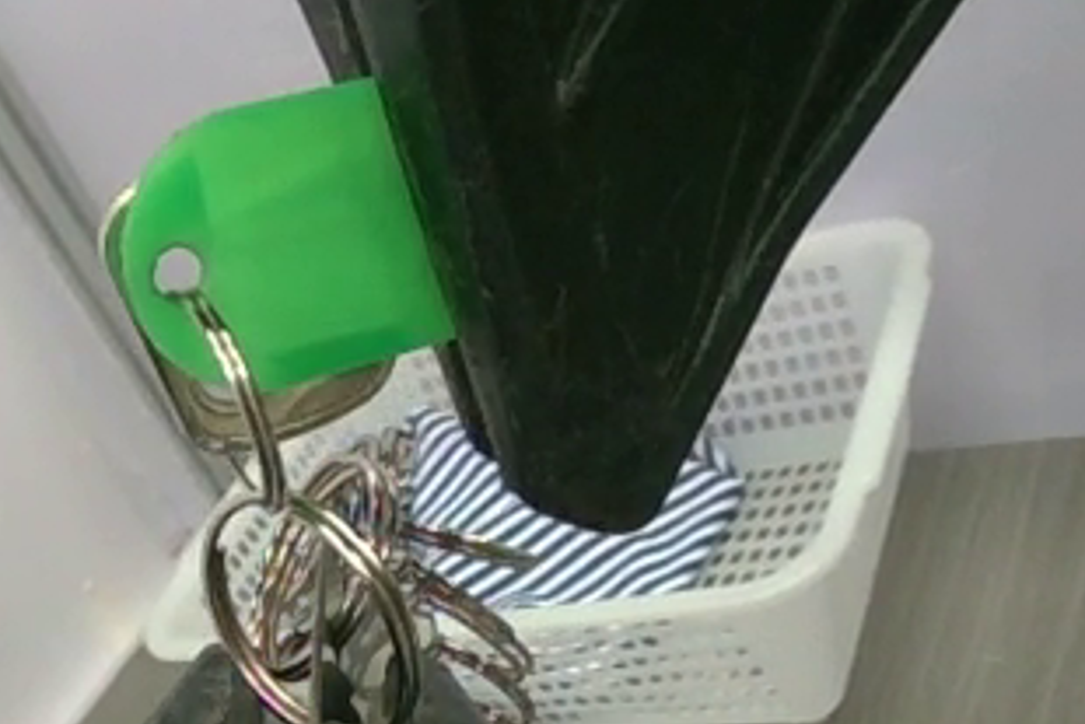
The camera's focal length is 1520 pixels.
> Would you be wrong to say the green key located at 264,197 is in neither the centre nor the right of the picture?
(A) yes
(B) no
B
> Sweeping your eyes across from the left edge, would the green key located at 264,197 be seen after or before the midpoint?
(A) after
(B) before
B
